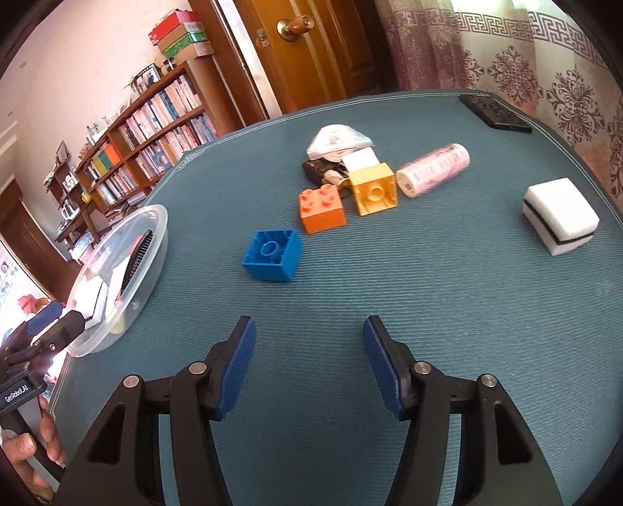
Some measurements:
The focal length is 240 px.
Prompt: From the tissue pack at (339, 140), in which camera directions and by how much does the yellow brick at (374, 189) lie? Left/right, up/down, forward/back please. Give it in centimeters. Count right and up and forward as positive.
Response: (2.0, -5.5, -2.9)

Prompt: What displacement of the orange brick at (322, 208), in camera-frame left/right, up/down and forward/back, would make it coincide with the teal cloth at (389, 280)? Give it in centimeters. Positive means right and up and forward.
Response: (3.9, -5.0, -3.4)

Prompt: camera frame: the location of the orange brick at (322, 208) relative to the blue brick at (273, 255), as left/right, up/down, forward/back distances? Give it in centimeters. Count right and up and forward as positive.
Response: (3.4, 3.5, 1.6)

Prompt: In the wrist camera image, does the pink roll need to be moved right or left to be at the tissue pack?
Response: left

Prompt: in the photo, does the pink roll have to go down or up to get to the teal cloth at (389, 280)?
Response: down

